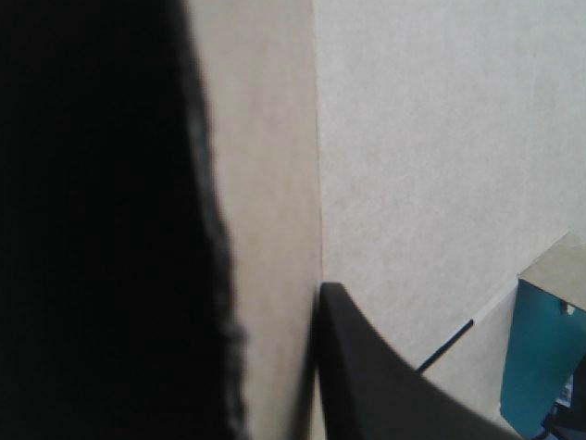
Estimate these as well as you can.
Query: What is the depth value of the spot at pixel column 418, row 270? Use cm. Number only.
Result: 21.1
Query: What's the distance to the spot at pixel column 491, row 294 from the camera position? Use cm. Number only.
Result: 28.7
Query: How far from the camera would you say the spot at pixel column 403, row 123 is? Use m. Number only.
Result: 0.173
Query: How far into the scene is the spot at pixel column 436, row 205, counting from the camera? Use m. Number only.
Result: 0.209
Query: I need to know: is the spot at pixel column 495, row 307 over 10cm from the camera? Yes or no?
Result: Yes.
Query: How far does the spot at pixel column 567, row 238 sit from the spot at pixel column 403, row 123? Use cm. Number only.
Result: 28.1
